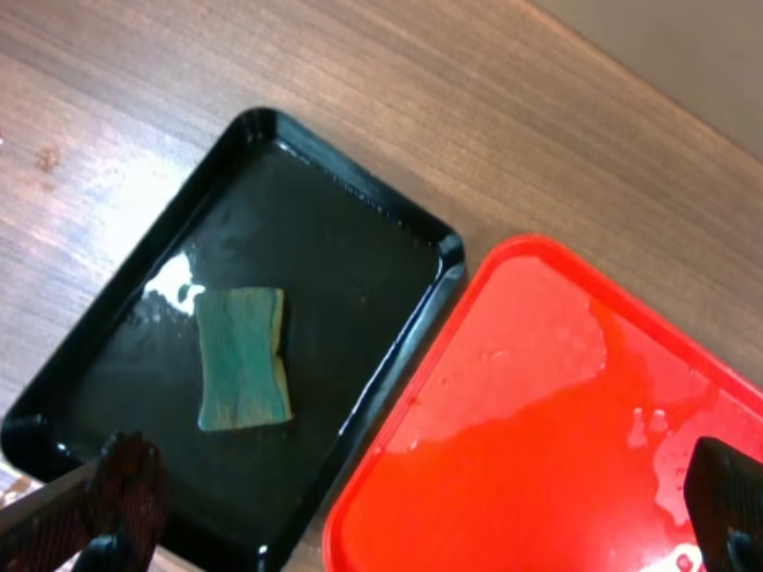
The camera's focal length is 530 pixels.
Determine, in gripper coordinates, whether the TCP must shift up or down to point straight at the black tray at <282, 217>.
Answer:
Shift down.
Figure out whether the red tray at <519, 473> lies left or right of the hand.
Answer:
I'd say right.
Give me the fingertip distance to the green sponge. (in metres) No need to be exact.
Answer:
The fingertips are 0.28 meters from the green sponge.
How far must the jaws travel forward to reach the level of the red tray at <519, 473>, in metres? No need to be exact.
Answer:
0.23 meters forward.
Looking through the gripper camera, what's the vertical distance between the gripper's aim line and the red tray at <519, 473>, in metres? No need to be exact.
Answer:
About 0.24 meters down.
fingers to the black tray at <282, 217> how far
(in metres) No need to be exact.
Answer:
0.32 meters in a straight line.
